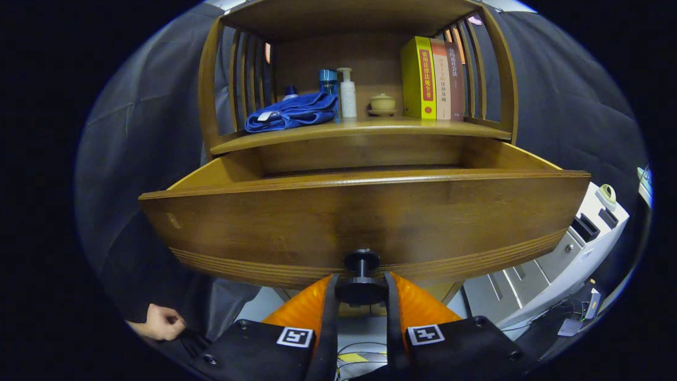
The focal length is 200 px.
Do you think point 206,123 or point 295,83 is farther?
point 295,83

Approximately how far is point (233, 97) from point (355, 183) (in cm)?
43.2

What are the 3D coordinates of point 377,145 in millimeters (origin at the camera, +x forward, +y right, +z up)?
(414, 82, 113)

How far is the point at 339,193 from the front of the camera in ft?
0.392

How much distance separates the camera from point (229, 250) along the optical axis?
0.517 feet

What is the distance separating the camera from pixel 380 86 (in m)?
0.547

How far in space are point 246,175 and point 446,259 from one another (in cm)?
40.2

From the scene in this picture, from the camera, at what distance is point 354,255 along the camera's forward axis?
0.135m

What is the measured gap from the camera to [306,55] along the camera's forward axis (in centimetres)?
51.7

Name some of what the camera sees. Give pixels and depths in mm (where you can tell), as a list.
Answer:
- dark knob (361, 289)
- table (362, 131): 282 mm
- crumpled blue cloth (292, 112): 369 mm
- drawer (362, 215): 125 mm
- cabinet (356, 8)
- white pump bottle (347, 94): 531 mm

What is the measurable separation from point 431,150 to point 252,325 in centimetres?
45.6

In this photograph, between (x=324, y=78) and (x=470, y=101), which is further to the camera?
(x=324, y=78)

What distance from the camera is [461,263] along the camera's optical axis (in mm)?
134

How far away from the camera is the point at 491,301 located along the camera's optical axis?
1.066 ft

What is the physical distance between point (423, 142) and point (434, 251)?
338 mm

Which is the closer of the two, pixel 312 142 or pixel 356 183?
pixel 356 183

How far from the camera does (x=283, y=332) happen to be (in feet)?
0.202

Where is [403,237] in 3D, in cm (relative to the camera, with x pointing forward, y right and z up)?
(12.9, 4.5, -3.7)
